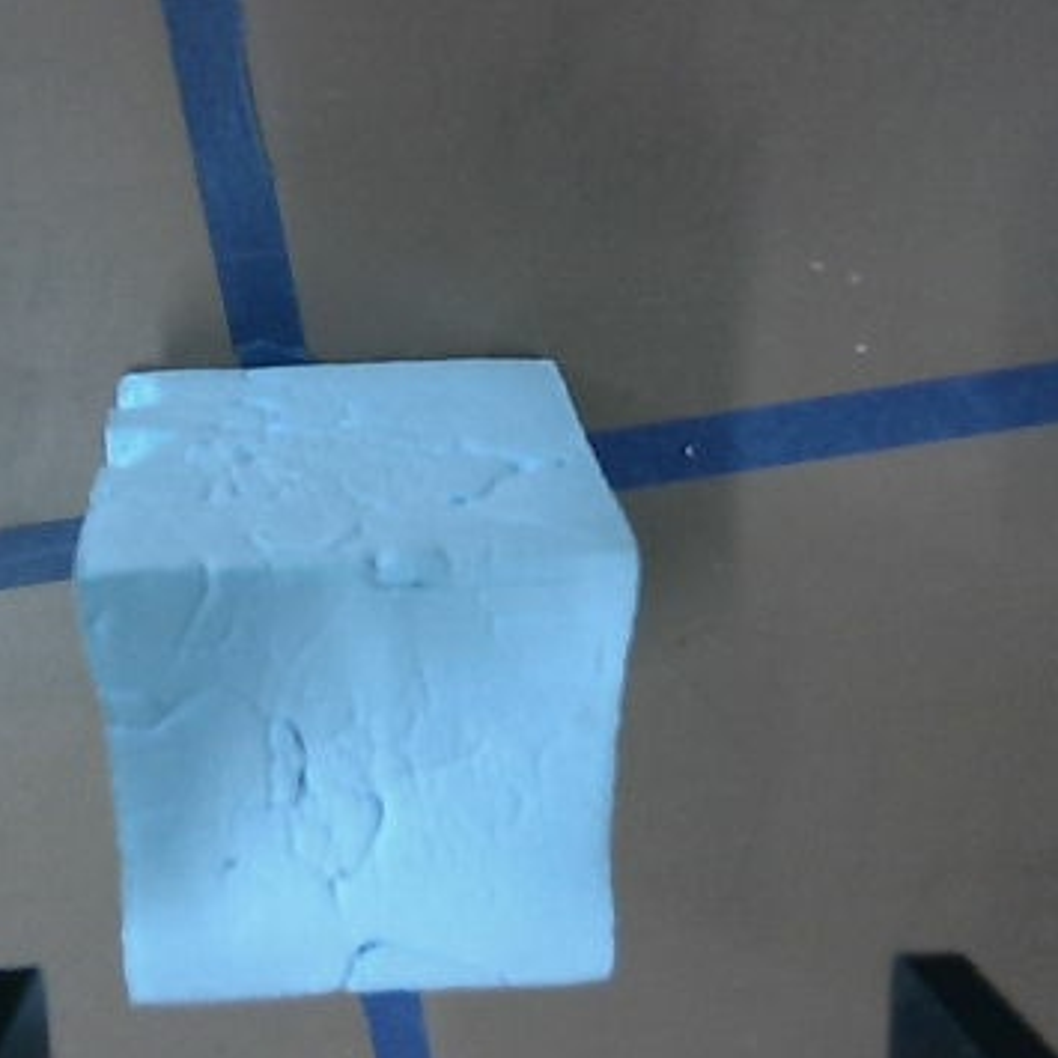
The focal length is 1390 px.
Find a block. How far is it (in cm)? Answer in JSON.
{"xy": [356, 573], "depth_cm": 14.2}
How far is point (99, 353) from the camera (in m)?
0.192
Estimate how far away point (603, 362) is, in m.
0.196
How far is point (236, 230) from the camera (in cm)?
18.6
